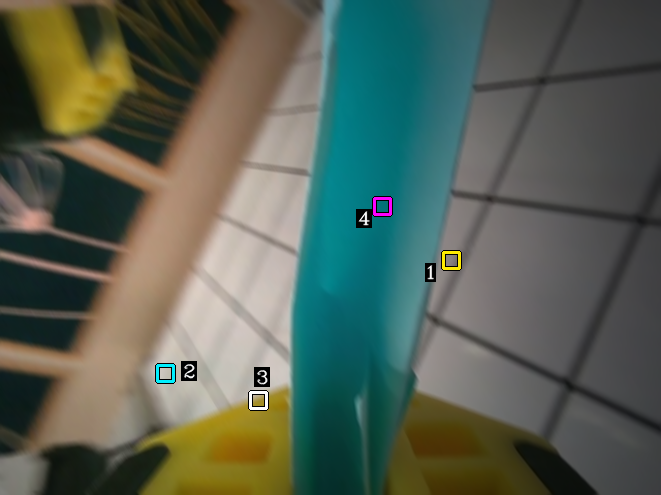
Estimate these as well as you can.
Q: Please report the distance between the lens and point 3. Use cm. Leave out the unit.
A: 8
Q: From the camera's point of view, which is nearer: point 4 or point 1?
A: point 4
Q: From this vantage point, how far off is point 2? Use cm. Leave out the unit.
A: 65
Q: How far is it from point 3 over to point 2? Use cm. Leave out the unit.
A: 64
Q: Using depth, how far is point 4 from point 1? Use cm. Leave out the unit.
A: 27
